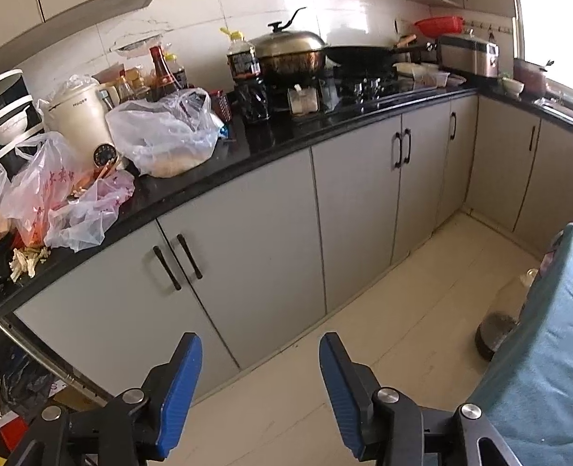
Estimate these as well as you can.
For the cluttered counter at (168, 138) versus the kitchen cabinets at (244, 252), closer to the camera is the cluttered counter.
